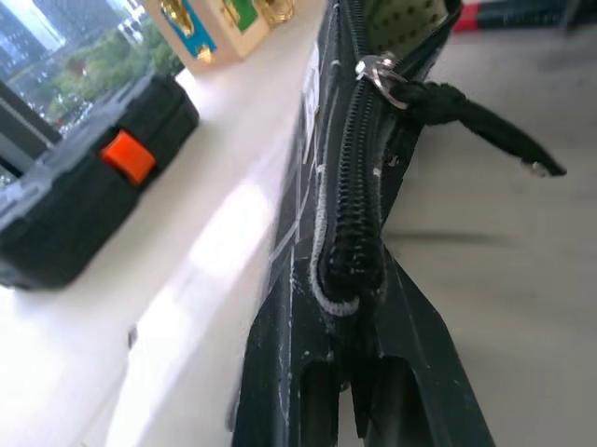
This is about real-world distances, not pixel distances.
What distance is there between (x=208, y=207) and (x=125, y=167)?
0.281 ft

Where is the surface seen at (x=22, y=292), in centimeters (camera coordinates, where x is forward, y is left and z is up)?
(27.5, 21.1, -5.2)

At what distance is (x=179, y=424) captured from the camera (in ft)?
0.45

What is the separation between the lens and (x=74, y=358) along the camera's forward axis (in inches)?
7.64

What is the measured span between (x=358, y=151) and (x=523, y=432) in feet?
0.28

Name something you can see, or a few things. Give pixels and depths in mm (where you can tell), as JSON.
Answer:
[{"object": "black zipper", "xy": [350, 214], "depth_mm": 64}, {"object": "knotted black pull cord", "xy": [466, 117]}]

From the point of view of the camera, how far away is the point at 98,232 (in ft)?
0.86

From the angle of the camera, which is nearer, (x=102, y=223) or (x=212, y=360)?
(x=212, y=360)

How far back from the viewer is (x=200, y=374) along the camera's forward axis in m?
0.15

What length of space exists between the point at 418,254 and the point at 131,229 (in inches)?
8.27

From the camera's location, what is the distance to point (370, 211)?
65mm

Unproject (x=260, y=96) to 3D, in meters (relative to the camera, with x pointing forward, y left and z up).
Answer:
(0.328, 0.035, 0.116)

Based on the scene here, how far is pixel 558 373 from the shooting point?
100 millimetres

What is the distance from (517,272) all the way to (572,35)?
0.508 feet

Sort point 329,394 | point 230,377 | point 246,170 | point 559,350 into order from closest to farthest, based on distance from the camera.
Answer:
1. point 329,394
2. point 559,350
3. point 230,377
4. point 246,170

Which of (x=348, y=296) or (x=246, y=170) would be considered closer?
(x=348, y=296)

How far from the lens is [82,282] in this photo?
0.814 ft

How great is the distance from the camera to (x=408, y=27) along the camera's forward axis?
11.3 centimetres
